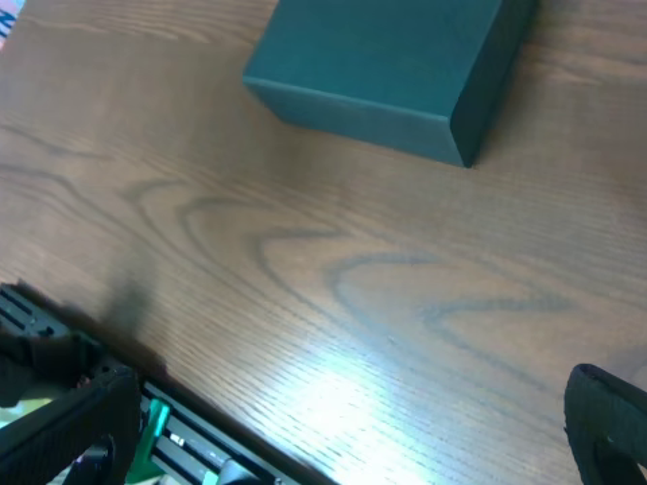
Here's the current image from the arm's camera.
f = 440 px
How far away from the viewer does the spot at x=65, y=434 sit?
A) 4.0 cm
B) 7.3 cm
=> B
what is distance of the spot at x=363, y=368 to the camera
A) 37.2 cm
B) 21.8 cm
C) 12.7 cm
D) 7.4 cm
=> A
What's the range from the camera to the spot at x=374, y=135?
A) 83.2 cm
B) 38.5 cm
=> B
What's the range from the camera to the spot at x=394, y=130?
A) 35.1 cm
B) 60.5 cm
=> A
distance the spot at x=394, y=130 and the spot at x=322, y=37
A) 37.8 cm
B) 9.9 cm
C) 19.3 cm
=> B
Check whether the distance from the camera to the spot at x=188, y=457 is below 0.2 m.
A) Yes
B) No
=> B
